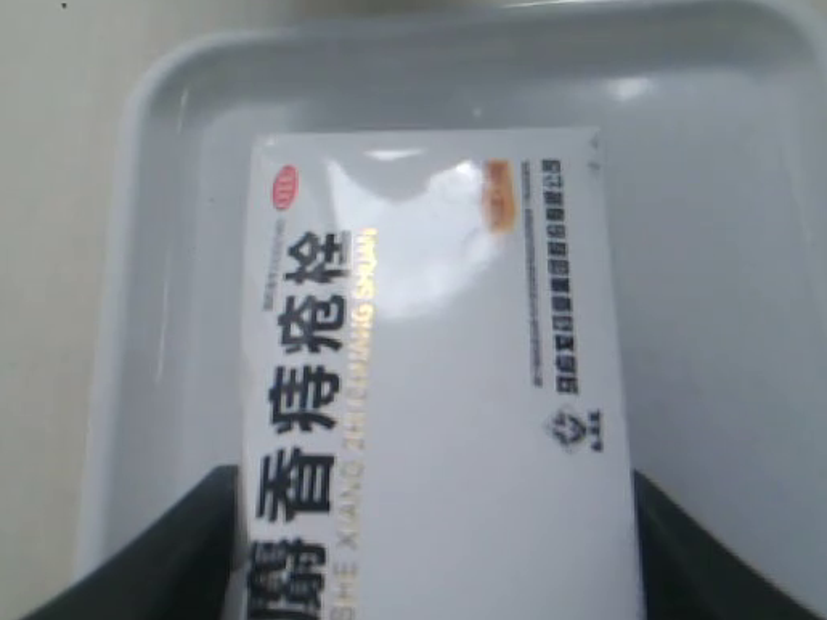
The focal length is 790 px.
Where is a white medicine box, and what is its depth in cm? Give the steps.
Location: (431, 431)
Edges: (243, 432), (625, 432)
Size in pixels = 625 - 243 = 382 px
True size ~ 4.8 cm
Distance from the camera = focal length * true size / size in pixels = 790 * 4.8 / 382 = 9.9 cm
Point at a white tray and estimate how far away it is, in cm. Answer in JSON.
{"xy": [784, 286], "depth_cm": 19.4}
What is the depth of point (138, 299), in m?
0.203
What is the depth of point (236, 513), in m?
0.097
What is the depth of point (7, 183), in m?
0.225
